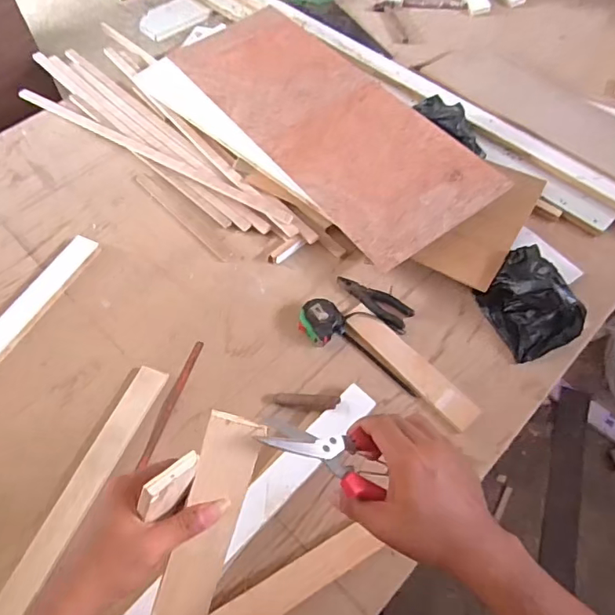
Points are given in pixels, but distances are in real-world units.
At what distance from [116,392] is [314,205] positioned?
1.606 ft

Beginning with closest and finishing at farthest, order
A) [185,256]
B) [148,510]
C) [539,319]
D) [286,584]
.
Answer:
1. [148,510]
2. [286,584]
3. [539,319]
4. [185,256]

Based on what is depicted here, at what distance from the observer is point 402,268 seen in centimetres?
94.1

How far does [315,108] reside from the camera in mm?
1110

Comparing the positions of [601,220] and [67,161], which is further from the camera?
[67,161]

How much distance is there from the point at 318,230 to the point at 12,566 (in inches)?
28.46

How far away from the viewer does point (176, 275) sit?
3.104 ft

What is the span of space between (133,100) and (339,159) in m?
0.547

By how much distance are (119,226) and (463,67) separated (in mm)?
935

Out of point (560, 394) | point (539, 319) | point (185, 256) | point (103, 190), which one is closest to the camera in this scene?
point (539, 319)

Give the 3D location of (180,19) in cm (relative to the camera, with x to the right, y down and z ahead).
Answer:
(-35.3, -80.2, 140.7)

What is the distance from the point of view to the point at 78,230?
3.316ft

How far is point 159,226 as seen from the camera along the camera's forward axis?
3.324 feet

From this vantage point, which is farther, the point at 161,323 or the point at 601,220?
the point at 601,220

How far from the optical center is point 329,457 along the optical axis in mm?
429

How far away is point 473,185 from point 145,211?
0.650 m

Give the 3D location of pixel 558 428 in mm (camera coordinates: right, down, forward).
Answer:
(775, 375, 1589)

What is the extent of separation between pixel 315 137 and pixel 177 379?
575 mm

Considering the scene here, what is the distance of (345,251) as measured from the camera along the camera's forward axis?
974 millimetres

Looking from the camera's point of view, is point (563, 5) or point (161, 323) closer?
point (161, 323)

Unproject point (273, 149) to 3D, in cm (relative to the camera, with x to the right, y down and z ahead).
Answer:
(-7.2, -33.2, 106.5)

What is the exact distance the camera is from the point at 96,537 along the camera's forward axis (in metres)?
0.409

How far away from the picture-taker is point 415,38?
4.449 ft
